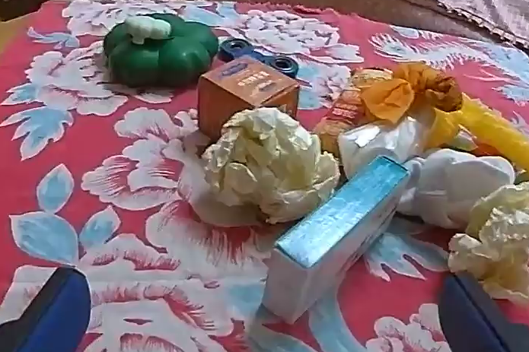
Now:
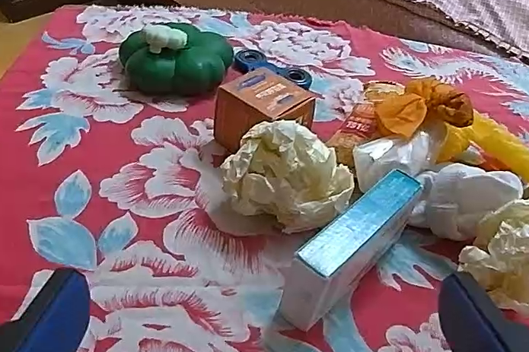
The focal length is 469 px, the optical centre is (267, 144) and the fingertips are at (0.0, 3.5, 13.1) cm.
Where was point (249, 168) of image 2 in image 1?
[230, 157]
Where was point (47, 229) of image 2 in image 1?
[29, 224]
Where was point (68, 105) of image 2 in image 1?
[52, 99]
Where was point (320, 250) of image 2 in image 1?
[302, 240]
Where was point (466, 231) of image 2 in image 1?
[457, 218]
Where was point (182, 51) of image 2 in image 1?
[166, 41]
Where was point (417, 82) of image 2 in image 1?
[404, 67]
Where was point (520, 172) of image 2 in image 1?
[512, 157]
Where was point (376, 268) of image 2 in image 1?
[364, 259]
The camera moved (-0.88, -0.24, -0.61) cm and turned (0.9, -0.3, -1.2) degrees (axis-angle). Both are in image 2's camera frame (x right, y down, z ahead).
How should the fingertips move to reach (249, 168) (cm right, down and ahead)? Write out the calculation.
Match in image 1: (230, 157)
Lens distortion: small
Corrected for the turn = (230, 157) rotated by (-0.9, 0.3, 1.2) degrees = (232, 164)
Shift in x = 232 - 249 = -17 px
Pixels from centre = 232 - 267 = -35 px
Depth = (focal length * move right - pixels from centre * move ahead) / shift = (469 * (-0.88) - (-35) * (-0.61)) / (-17) = (-412.72 - 21.35) / (-17) = -434.07 / (-17) = 25.5 cm
Right of the camera = (x - centre x) * depth / focal length = (249 - 267) * 25.5 / 469 = -1.0 cm
Down from the camera = (y - centre y) * depth / focal length = (168 - 144) * 25.5 / 469 = 1.3 cm
From the fingertips = (right, down, depth) - fingertips = (-1.0, 1.3, 25.5) - (0.0, 3.5, 13.1) = (-1.0, -2.2, 12.4) cm
Between the fingers? no
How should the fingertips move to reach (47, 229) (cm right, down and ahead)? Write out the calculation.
Match in image 1: (29, 224)
Lens distortion: too large to triangulate
Depth: about 24.6 cm
Right of the camera: about -12.6 cm
Down from the camera: about 4.9 cm
From the fingertips = (right, down, depth) - fingertips = (-12.6, 4.9, 24.6) - (0.0, 3.5, 13.1) = (-12.6, 1.4, 11.5) cm
Between the fingers? no
